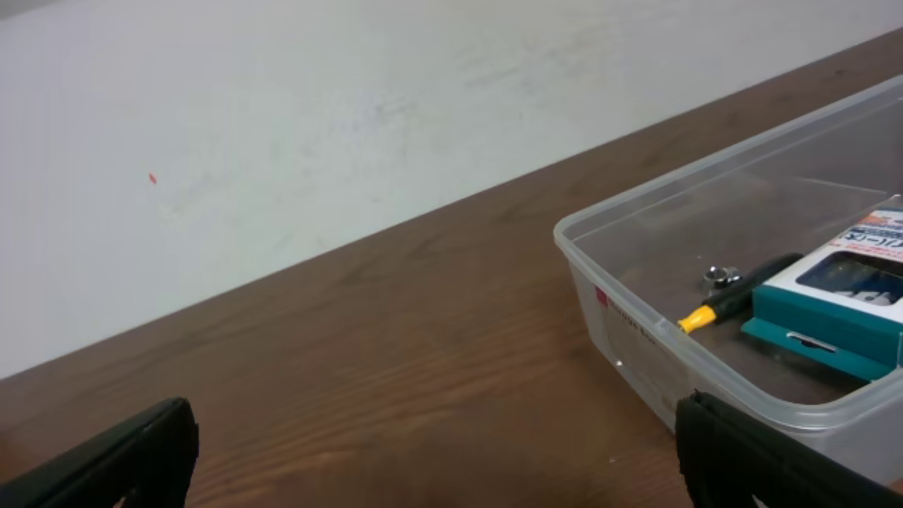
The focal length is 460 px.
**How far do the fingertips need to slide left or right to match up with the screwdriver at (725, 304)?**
That's 18.5 cm right.

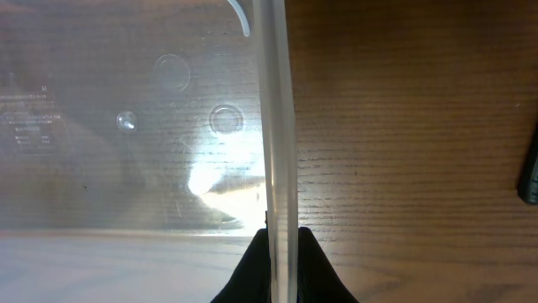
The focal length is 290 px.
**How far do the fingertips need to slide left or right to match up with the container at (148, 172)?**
That's 8.5 cm left.

